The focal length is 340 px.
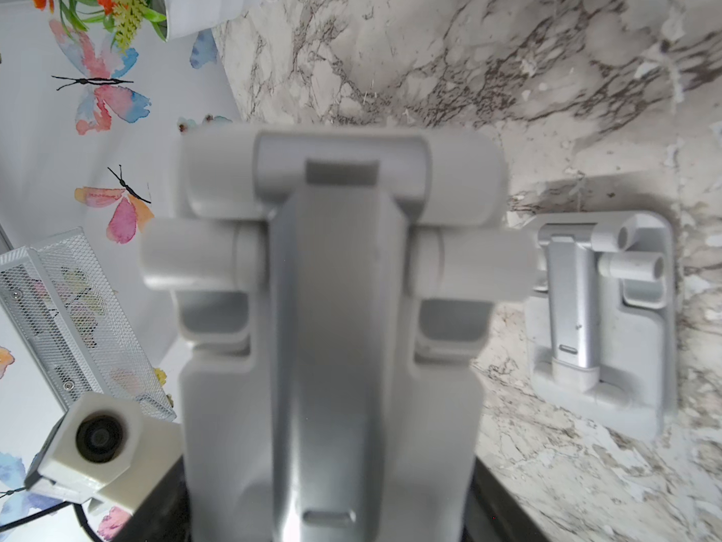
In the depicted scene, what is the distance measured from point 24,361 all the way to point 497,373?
658 millimetres

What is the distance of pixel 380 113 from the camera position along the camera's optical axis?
0.947ft

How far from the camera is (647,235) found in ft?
0.565

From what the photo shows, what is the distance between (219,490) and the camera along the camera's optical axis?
63 millimetres

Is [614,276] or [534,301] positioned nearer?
[614,276]

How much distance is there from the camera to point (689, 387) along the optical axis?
19.4 centimetres

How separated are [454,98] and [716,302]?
0.162 m

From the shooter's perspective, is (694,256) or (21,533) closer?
(694,256)

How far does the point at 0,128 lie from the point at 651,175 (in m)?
0.701

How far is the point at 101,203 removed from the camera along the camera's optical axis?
501 millimetres

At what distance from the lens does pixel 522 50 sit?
191mm

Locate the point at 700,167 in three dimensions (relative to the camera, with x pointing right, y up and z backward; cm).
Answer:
(13.5, 3.9, -15.8)

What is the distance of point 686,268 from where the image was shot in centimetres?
17.6

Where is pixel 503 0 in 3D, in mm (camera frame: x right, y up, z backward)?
(71, 128, -188)

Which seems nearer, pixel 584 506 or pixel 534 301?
pixel 534 301

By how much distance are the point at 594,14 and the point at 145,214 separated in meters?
0.597

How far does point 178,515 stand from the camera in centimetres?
7.0

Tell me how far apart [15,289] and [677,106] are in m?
0.645

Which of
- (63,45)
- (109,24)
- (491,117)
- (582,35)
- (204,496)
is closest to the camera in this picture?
(204,496)

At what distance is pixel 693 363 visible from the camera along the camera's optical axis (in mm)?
189

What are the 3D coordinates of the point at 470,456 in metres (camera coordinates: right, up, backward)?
(0.020, -0.033, -0.067)

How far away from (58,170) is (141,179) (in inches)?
4.42

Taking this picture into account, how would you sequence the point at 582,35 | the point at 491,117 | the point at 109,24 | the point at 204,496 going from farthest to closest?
the point at 109,24, the point at 491,117, the point at 582,35, the point at 204,496
